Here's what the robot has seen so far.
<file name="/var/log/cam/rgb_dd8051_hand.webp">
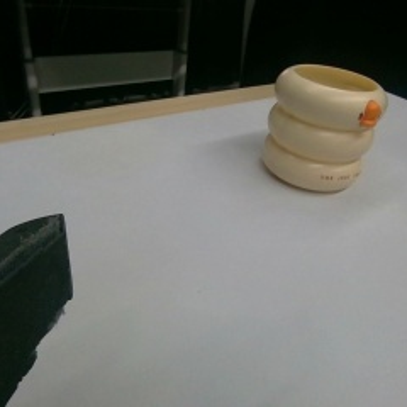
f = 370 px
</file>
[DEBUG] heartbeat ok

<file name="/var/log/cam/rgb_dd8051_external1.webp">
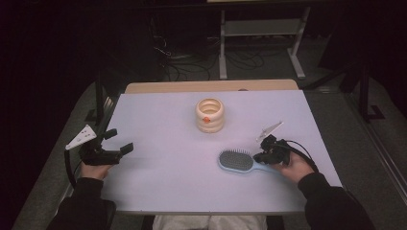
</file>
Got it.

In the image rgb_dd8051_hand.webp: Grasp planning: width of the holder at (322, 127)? 9.6 cm
